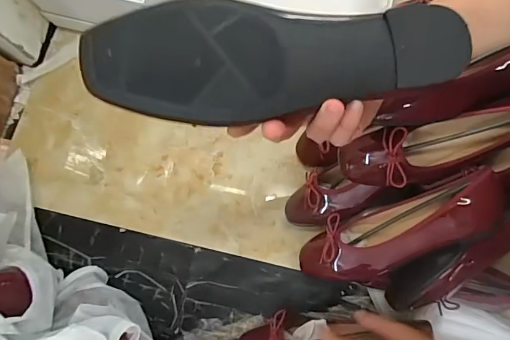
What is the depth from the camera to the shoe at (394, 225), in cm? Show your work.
Opposite edges: (302, 272), (504, 185)
Real span across the view ≈ 26.6 cm
Span in the image = √((504 - 302)² + (272 - 185)²) = 220 px
Focal length ≈ 410 px
Depth = focal length · real span / span in the image = 410 · 26.6 / 220 = 49.6 cm
